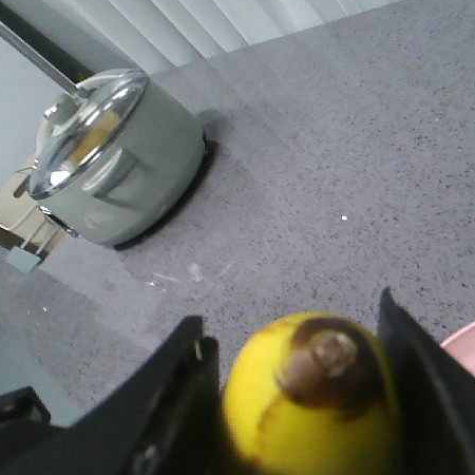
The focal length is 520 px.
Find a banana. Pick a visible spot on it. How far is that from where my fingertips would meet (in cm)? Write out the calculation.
Where the fingertips would meet: pixel (298, 352), depth ≈ 11.7 cm
Banana: pixel (310, 406), depth ≈ 7.8 cm
Forward = object depth - fingertip depth = 7.8 - 11.7 = -3.9 cm
Right of the fingertips ≈ 0.1 cm
Down from the fingertips ≈ -0.2 cm
Straight-line distance = sqrt(forward^2 + right^2 + down^2) = sqrt((-3.9)^2 + 0.1^2 + (-0.2)^2) = 3.9 cm
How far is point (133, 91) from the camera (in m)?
0.728
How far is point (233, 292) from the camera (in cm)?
53.9
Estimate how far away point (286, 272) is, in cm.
50.6
